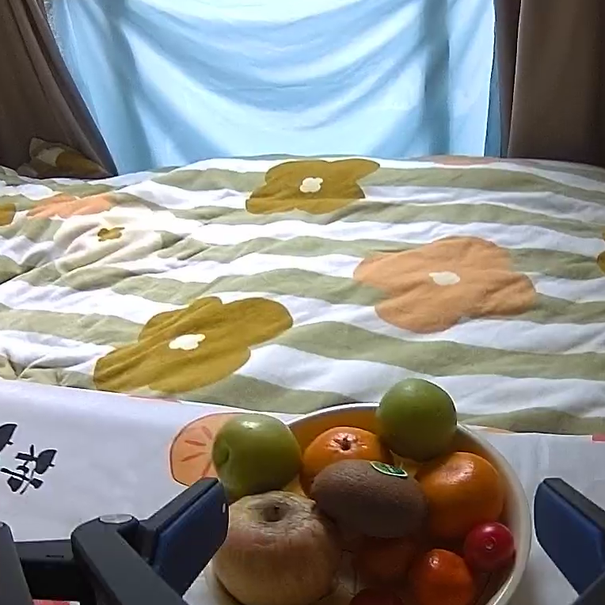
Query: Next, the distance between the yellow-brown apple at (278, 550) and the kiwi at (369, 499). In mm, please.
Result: About 56 mm
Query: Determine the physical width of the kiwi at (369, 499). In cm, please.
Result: About 6.0 cm
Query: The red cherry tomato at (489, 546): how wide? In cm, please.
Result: About 3.0 cm
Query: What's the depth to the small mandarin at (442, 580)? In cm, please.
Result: About 30.5 cm
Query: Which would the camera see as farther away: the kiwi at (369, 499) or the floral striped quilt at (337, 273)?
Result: The floral striped quilt
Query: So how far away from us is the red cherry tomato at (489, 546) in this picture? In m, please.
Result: About 0.315 m
